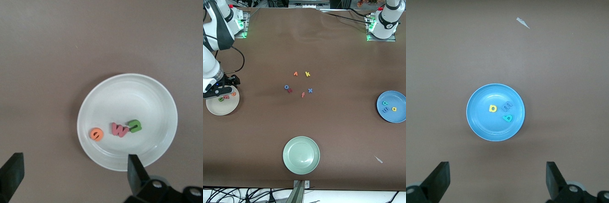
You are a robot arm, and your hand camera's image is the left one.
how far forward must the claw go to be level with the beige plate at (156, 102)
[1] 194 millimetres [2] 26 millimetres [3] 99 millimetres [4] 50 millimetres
1
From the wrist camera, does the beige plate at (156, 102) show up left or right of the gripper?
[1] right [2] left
1
